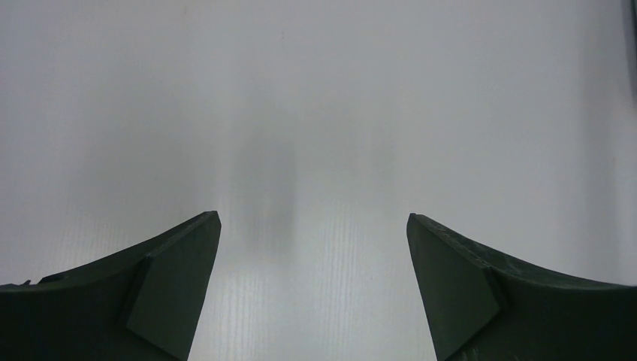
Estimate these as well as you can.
Who is nearer to the camera, the point at (250, 43) or the point at (496, 346)?
(A) the point at (250, 43)
(B) the point at (496, 346)

B

Who is nearer to the camera, the point at (572, 274) or the point at (173, 58)?
(A) the point at (572, 274)
(B) the point at (173, 58)

B

Who is nearer to the camera, the point at (393, 280) or the point at (527, 28)?
(A) the point at (527, 28)
(B) the point at (393, 280)

B

Depth estimate for the point at (449, 153), please.
(A) 621 mm
(B) 363 mm

B

how far is it the point at (572, 274) to the point at (173, 58)
(A) 258 mm
(B) 519 mm

B

